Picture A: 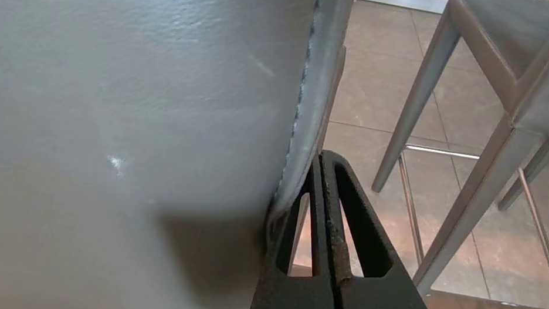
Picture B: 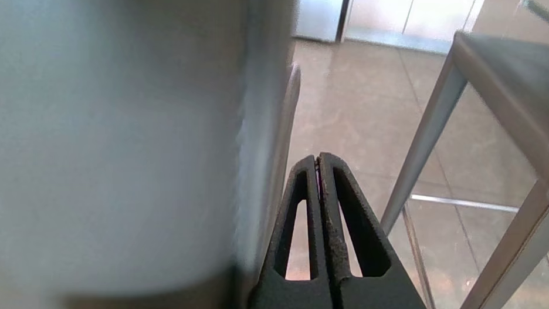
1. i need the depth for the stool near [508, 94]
That's 0.50 metres.
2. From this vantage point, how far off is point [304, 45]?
Looks like 2.17 metres.
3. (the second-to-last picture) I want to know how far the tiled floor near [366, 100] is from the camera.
Depth: 1.48 metres.
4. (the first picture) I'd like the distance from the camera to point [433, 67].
The camera is 0.81 metres from point [433, 67].
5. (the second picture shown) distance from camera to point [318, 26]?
Approximately 2.14 metres.
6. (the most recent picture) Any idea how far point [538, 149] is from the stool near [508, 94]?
approx 0.10 metres
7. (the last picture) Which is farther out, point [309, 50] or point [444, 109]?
Farther: point [309, 50]
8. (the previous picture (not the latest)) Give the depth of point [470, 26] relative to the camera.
It's about 0.63 metres away.
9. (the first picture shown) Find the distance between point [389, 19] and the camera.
2.11 metres.
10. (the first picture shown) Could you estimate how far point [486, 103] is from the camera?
Close to 1.58 metres.
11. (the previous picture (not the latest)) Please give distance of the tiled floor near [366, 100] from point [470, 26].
0.86 metres or so.
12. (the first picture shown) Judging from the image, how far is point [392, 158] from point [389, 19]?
It's about 1.36 metres.
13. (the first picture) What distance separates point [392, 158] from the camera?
It's 1.02 metres away.
